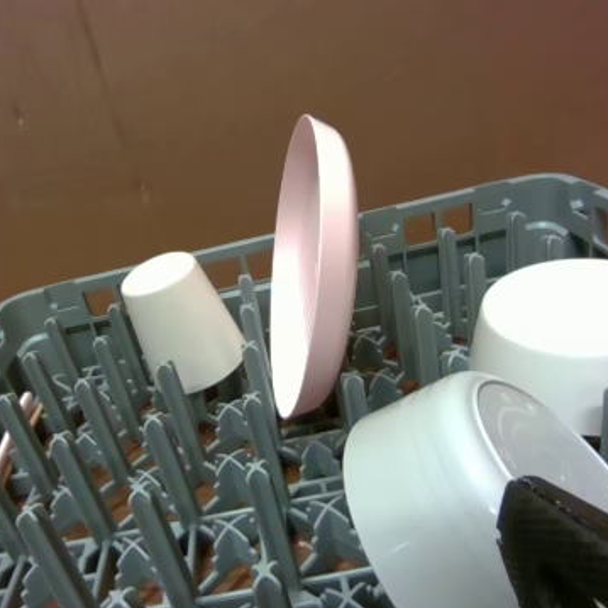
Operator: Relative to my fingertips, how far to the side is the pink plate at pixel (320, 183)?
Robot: Probably 1.4 in right.
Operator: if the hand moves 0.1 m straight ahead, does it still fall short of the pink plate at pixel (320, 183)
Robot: yes
